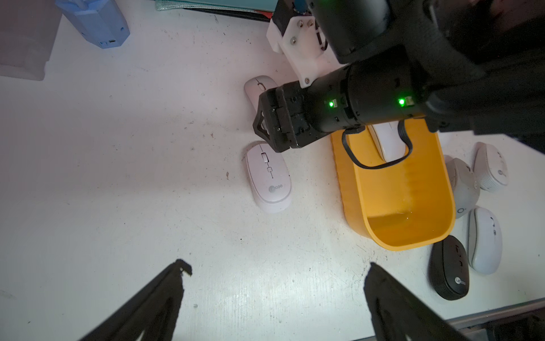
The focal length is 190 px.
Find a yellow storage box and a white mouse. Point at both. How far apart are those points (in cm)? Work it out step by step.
Yellow storage box: pixel (398, 200), depth ≈ 34.1 cm
White mouse: pixel (267, 169), depth ≈ 27.6 cm
Difference in the image plane ≈ 23.8 cm
Depth difference = 34.1 − 27.6 = 6.5 cm
Total distance = √(difference in the image plane² + depth difference²) = √(23.8² + 6.5²) = 24.7 cm
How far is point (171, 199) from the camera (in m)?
0.266
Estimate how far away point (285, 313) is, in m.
0.270
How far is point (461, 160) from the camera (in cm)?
37.0
